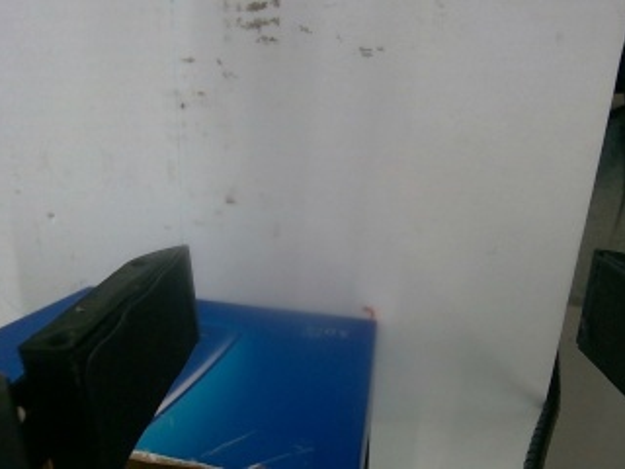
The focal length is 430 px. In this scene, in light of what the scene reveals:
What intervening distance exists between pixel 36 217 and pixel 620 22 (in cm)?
44.9

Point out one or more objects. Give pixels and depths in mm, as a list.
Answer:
- box lid (272,391): 241 mm

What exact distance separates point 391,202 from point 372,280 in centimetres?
6.2

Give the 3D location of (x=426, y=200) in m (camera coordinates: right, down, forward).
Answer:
(0.082, -0.024, 0.299)

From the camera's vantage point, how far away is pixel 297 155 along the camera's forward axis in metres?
0.308

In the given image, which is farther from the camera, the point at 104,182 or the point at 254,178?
the point at 104,182

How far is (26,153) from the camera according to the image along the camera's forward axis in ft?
1.148

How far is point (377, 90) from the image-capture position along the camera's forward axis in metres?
0.287

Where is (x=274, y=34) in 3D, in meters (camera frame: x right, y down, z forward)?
(-0.026, -0.136, 0.291)

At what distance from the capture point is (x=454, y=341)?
32.2cm

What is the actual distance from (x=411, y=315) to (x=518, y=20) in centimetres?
21.6

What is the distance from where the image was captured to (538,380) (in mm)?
317

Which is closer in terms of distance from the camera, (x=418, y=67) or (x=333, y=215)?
(x=418, y=67)

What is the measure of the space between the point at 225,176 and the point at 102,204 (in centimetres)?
10.6

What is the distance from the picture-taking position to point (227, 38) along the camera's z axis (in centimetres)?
29.8

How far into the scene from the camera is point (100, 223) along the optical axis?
35.4 cm

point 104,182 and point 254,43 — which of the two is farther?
point 104,182

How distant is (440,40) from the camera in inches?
10.69
